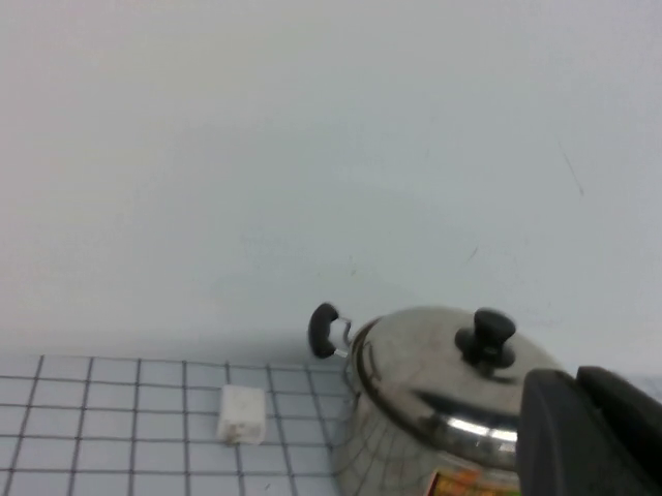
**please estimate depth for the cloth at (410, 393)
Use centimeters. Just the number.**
can't see any cloth

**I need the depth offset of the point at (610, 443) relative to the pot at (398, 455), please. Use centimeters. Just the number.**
-42.6

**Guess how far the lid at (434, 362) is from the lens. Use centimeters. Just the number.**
52.8

